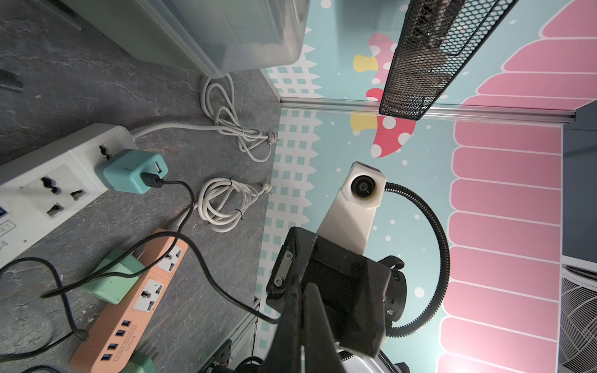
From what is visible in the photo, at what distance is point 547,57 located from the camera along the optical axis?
18.77 inches

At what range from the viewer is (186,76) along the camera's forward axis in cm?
34.3

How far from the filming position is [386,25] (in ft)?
1.498

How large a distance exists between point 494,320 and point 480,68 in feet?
2.276

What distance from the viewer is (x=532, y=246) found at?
638mm

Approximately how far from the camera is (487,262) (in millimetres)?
658

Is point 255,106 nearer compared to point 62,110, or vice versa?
point 62,110

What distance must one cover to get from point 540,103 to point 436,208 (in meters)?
0.421

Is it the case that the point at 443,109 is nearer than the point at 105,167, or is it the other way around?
the point at 105,167

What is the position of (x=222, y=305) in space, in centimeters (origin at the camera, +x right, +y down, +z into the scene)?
(-20.0, 29.4, 52.8)

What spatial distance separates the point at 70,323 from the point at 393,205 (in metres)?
0.767

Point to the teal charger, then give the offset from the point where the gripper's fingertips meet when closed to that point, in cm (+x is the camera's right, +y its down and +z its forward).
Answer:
(132, 171), offset (-16.1, -5.9, 10.4)

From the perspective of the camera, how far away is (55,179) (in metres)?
0.178

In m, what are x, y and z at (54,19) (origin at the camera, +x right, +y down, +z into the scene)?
(-0.224, -0.137, 0.189)

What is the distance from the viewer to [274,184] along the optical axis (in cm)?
84.1

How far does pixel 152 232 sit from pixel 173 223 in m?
0.037

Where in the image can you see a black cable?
(193, 245)

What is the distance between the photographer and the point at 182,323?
1.297ft

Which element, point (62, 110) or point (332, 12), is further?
point (332, 12)
